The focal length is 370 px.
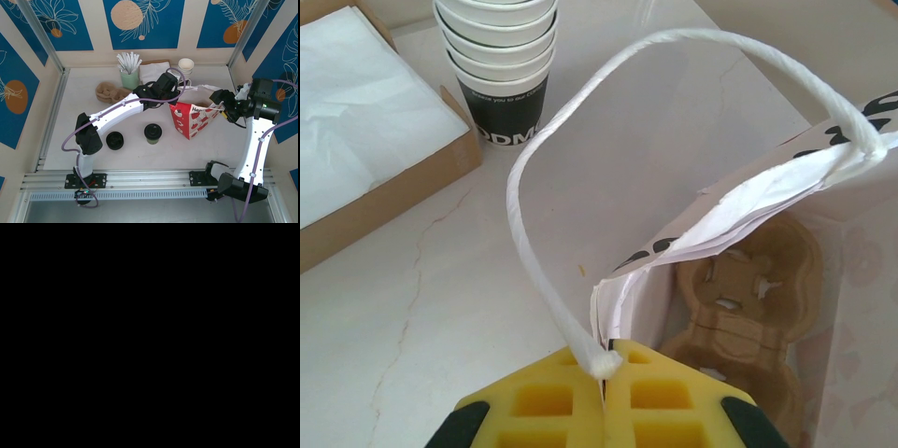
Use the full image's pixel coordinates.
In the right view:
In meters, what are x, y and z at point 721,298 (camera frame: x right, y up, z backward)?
(0.107, -0.066, -0.321)

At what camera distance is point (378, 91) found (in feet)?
1.089

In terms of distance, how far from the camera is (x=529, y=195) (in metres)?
0.364

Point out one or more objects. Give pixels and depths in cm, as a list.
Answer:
- brown pulp cup carrier (748,298): 31.4 cm

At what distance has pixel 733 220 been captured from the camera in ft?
0.373

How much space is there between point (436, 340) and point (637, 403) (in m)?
0.277

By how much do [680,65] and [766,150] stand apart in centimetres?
15.4

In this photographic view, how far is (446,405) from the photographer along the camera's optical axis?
0.929 feet

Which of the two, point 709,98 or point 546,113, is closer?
point 546,113

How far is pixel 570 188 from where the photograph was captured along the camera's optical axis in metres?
0.374

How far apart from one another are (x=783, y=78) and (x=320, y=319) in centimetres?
59.4

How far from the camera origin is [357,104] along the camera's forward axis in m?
0.321

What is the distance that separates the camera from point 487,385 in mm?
294

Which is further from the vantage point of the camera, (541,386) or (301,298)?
(301,298)

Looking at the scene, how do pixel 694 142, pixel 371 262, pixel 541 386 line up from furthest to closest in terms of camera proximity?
1. pixel 694 142
2. pixel 371 262
3. pixel 541 386

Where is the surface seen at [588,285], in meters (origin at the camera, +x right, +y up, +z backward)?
(-0.010, -0.058, -0.339)

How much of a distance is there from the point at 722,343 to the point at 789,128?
0.318 metres

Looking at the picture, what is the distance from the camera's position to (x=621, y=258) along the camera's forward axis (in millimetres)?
355
